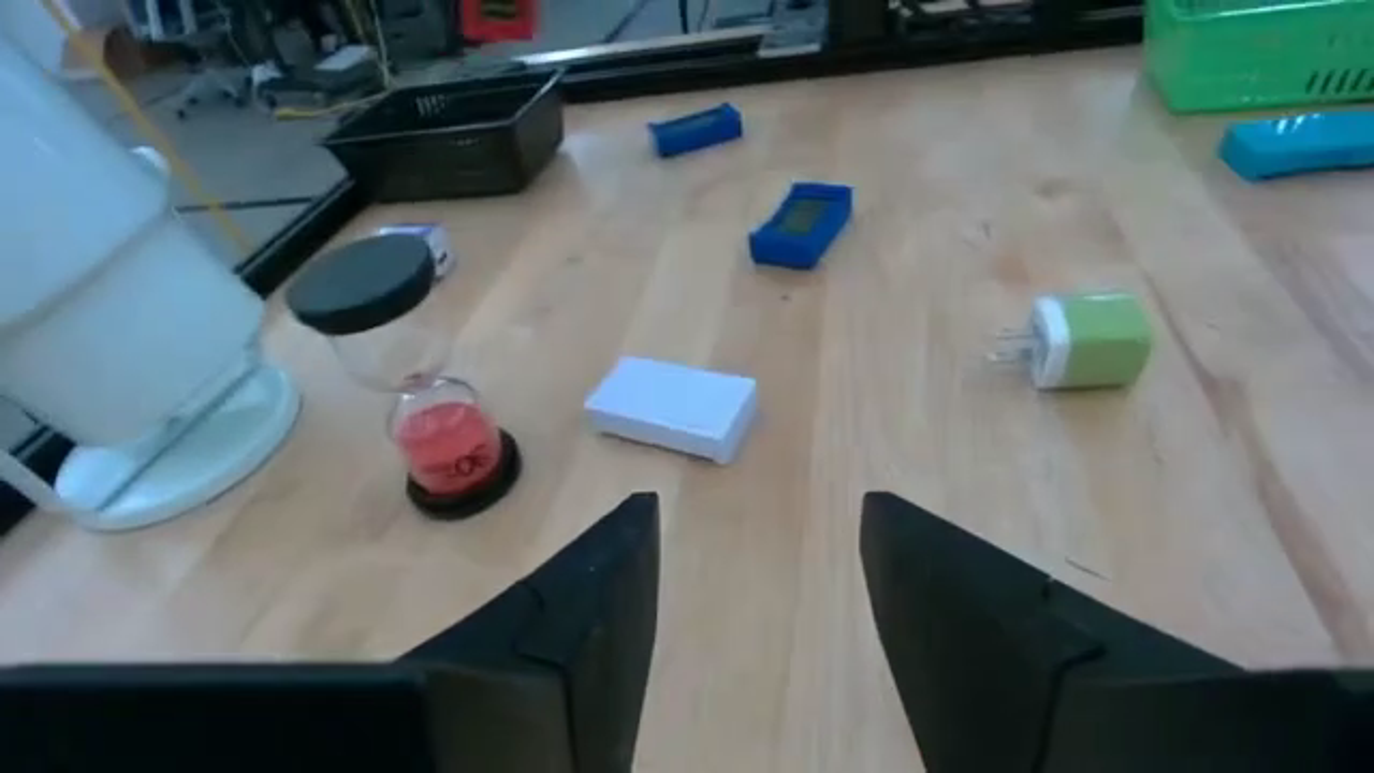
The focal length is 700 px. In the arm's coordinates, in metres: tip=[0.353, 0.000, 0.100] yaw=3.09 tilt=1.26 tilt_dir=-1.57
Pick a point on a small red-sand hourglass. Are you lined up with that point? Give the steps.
Small red-sand hourglass: pixel (441, 419)
Going straight down, the gripper lands: below the image
Gap right in the image ≈ -0.112 m
Gap up in the image ≈ 0.117 m
Image right, in the arm's axes = (cos(yaw), sin(yaw)) = (cos(3.09), sin(3.09)) = (-0.999, 0.052)
Image up, in the arm's axes = (-sin(yaw), cos(yaw)) = (-0.052, -0.999)
Move = gap right × image right + gap up × image up = -0.112 × (-0.999, 0.052) + 0.117 × (-0.052, -0.999) = (0.106, -0.123) m
Target = tip + move = (0.353, 0.000) + (0.106, -0.123) = (0.459, -0.123) m
Length of the move = √(0.106² + (-0.123)²) = 0.162 m
Lined up (within 0.02 m)? 0.162 ≥ 0.02, so no
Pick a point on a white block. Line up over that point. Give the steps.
White block: pixel (670, 409)
Going straight down, the gripper lands: below the image
Gap right in the image ≈ -0.032 m
Gap up in the image ≈ 0.131 m
Image right, in the arm's axes = (cos(yaw), sin(yaw)) = (cos(3.09), sin(3.09)) = (-0.999, 0.052)
Image up, in the arm's axes = (-sin(yaw), cos(yaw)) = (-0.052, -0.999)
Move = gap right × image right + gap up × image up = -0.032 × (-0.999, 0.052) + 0.131 × (-0.052, -0.999) = (0.025, -0.133) m
Target = tip + move = (0.353, 0.000) + (0.025, -0.133) = (0.378, -0.133) m
Length of the move = √(0.025² + (-0.133)²) = 0.135 m
Lined up before moving (within 0.02 m)? 0.135 ≥ 0.02, so no
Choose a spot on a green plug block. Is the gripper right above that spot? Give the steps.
Green plug block: pixel (1095, 340)
Going straight down, the gripper lands: below the image
Gap right in the image ≈ 0.120 m
Gap up in the image ≈ 0.126 m
Image right, in the arm's axes = (cos(yaw), sin(yaw)) = (cos(3.09), sin(3.09)) = (-0.999, 0.052)
Image up, in the arm's axes = (-sin(yaw), cos(yaw)) = (-0.052, -0.999)
Move = gap right × image right + gap up × image up = 0.120 × (-0.999, 0.052) + 0.126 × (-0.052, -0.999) = (-0.126, -0.120) m
Target = tip + move = (0.353, 0.000) + (-0.126, -0.120) = (0.227, -0.120) m
Length of the move = √((-0.126)² + (-0.120)²) = 0.174 m
Lined up (within 0.02 m)? 0.174 ≥ 0.02, so no
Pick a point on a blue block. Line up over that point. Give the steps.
Blue block: pixel (799, 224)
Going straight down, the gripper lands: below the image
Gap right in the image ≈ 0.032 m
Gap up in the image ≈ 0.263 m
Image right, in the arm's axes = (cos(yaw), sin(yaw)) = (cos(3.09), sin(3.09)) = (-0.999, 0.052)
Image up, in the arm's axes = (-sin(yaw), cos(yaw)) = (-0.052, -0.999)
Move = gap right × image right + gap up × image up = 0.032 × (-0.999, 0.052) + 0.263 × (-0.052, -0.999) = (-0.046, -0.261) m
Target = tip + move = (0.353, 0.000) + (-0.046, -0.261) = (0.307, -0.261) m
Length of the move = √((-0.046)² + (-0.261)²) = 0.265 m
Lined up before moving (within 0.02 m)? 0.265 ≥ 0.02, so no
